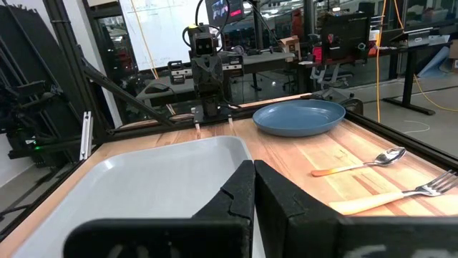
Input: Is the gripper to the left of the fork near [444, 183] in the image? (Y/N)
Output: Y
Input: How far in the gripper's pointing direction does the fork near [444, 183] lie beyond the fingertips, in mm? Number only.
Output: 207
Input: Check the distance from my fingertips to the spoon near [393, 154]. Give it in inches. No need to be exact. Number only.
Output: 16
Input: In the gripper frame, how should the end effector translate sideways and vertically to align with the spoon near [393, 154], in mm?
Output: right: 278, down: 131
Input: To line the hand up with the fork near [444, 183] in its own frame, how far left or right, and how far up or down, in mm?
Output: right: 312, down: 144
